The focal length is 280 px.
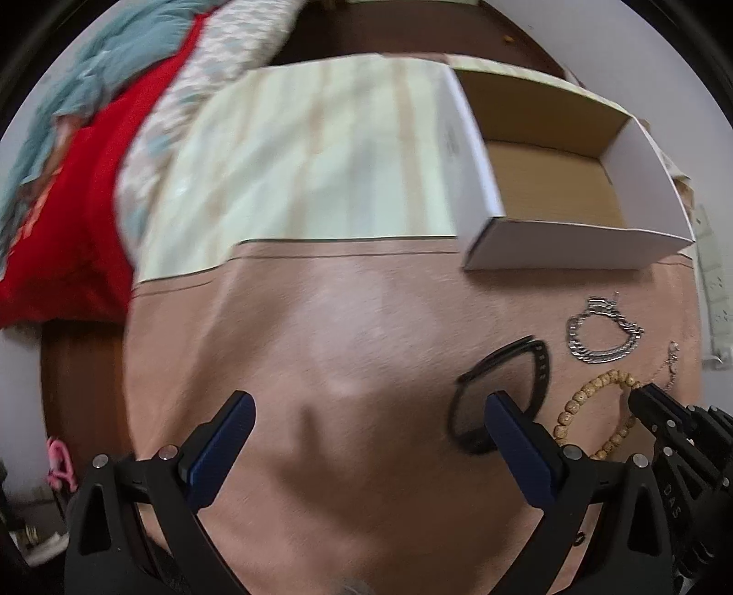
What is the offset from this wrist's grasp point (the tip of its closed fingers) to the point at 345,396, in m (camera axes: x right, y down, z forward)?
(-0.013, 0.015, 0.027)

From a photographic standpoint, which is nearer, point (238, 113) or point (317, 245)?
point (317, 245)

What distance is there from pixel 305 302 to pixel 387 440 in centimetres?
9.6

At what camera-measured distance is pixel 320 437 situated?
0.154 meters

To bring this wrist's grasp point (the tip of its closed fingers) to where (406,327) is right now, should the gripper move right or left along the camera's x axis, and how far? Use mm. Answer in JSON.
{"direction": "right", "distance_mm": 22}

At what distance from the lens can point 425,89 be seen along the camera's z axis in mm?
195

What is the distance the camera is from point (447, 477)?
0.143 m

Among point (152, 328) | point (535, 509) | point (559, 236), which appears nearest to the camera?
point (559, 236)

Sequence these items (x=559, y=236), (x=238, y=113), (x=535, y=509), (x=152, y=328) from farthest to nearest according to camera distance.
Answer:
(x=238, y=113) > (x=152, y=328) > (x=535, y=509) > (x=559, y=236)

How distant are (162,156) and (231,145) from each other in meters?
0.095

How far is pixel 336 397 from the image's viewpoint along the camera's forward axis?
15.8cm

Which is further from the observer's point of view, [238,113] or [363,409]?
[238,113]

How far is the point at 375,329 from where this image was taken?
0.535 feet

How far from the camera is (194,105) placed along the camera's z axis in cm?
22.5

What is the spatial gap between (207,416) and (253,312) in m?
0.079

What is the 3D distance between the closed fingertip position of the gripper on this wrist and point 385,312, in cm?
4.9

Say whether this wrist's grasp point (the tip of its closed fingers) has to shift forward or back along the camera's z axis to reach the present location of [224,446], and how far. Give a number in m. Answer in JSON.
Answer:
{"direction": "back", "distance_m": 0.052}

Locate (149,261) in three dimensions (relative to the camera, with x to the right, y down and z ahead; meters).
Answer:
(-0.188, -0.043, 0.185)

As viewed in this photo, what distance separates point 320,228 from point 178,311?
0.122m

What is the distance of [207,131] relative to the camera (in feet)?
0.688

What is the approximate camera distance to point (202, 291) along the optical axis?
0.571 ft

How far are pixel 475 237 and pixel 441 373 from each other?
7.8cm

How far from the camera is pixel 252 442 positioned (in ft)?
0.509

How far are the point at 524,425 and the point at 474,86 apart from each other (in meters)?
0.195

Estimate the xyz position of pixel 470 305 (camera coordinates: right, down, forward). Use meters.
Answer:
(0.061, -0.003, 0.161)

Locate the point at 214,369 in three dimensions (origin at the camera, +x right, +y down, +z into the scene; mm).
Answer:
(-97, 37, 157)
